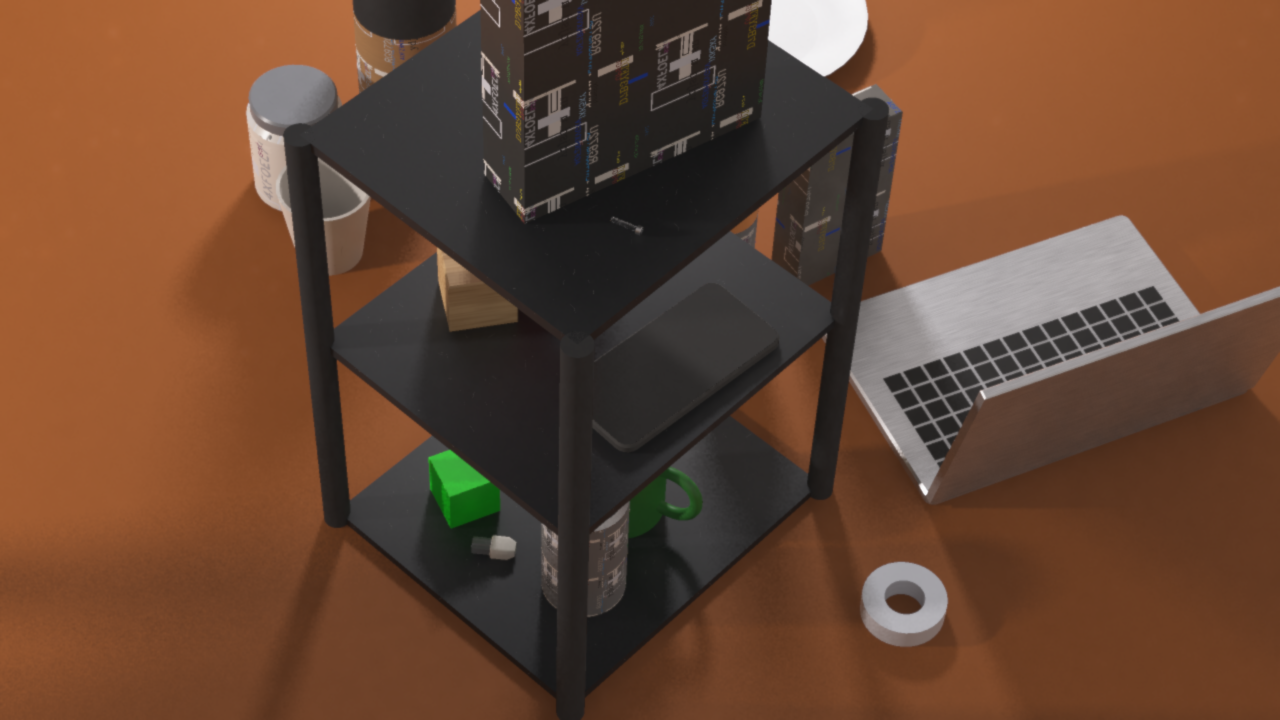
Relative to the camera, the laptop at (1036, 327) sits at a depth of 225 cm.
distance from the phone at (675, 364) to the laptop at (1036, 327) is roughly 45 cm
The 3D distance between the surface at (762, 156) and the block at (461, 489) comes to 44 cm.
